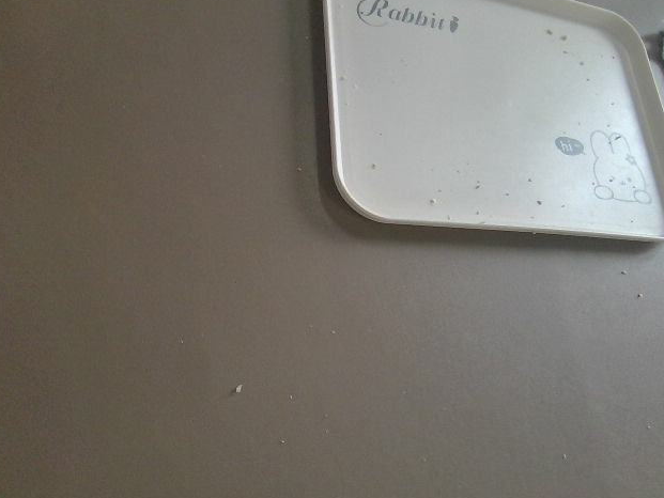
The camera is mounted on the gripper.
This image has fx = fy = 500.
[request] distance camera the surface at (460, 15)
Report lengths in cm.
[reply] 39.9 cm from the camera.
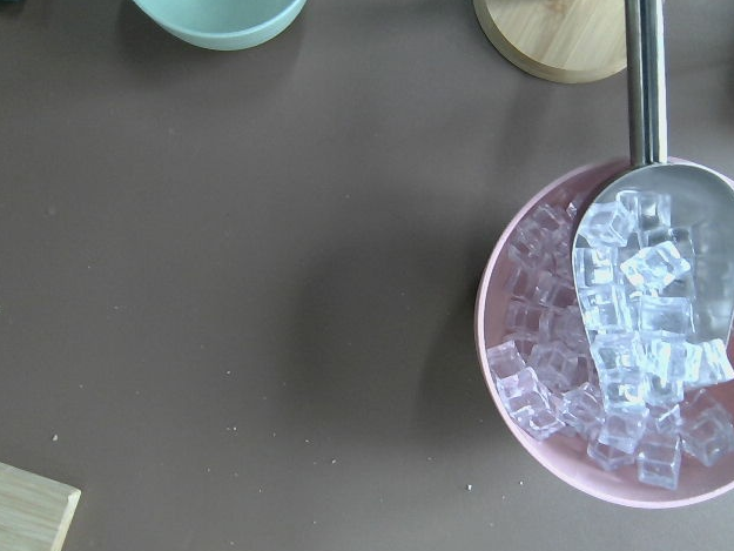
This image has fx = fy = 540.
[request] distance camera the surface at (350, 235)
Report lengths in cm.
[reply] 39.7 cm from the camera.
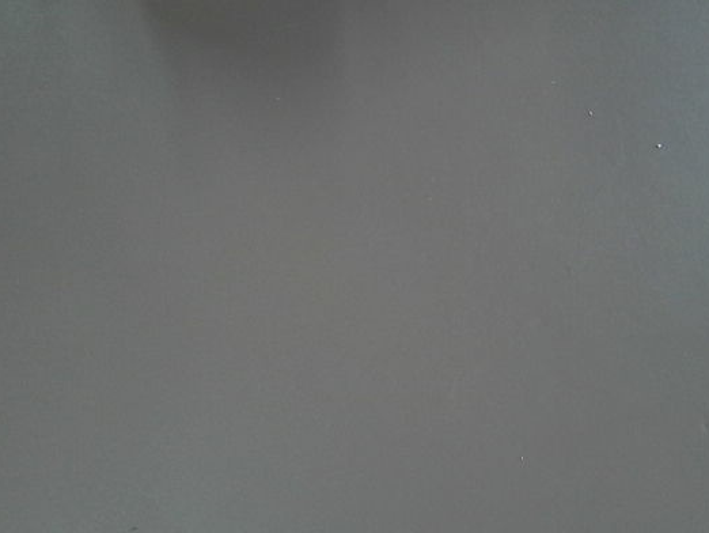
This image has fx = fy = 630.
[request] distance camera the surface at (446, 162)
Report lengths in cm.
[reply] 35.1 cm from the camera.
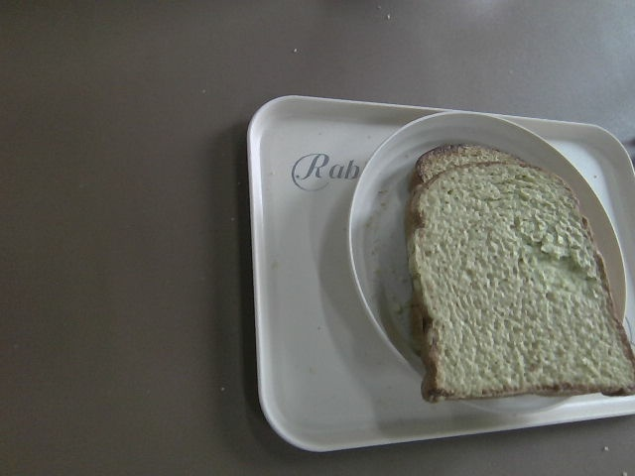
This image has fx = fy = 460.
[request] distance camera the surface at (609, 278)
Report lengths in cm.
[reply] 32.7 cm from the camera.
